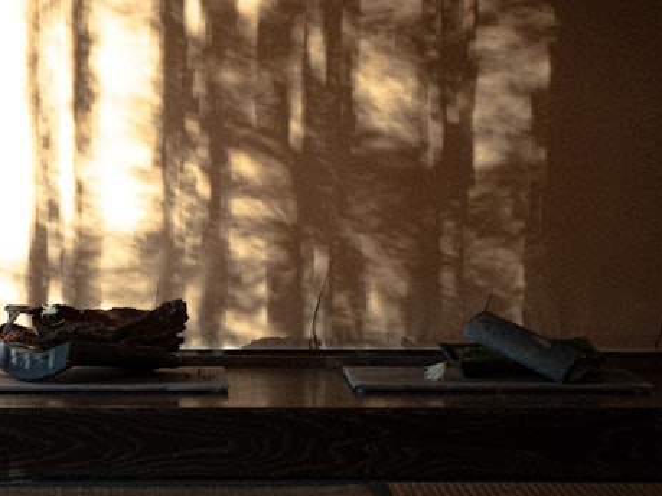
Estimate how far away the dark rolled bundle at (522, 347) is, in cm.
330.3
